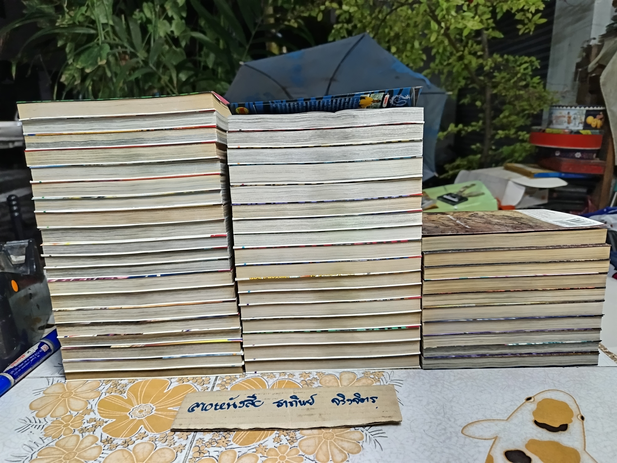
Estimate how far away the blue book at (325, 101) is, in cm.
45.1
